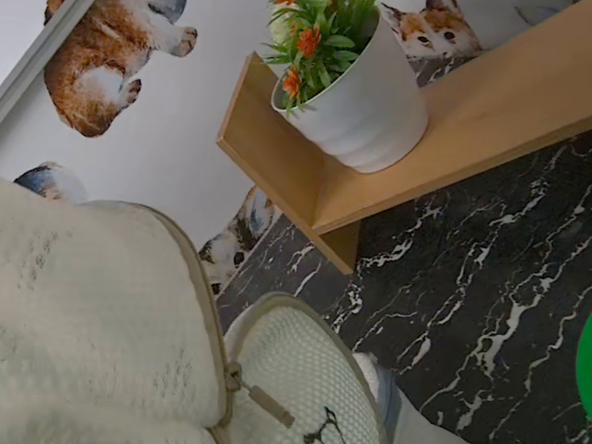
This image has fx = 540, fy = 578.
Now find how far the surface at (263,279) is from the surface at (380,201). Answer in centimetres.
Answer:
Close to 24.4 cm.
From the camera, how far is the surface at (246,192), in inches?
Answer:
34.9 in from the camera.
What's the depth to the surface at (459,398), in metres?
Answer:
It's about 0.487 m away.
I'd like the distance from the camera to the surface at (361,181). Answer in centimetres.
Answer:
Around 61.6 cm.
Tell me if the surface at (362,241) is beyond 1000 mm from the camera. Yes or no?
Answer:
No.
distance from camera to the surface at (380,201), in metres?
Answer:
Estimated at 0.583 m.
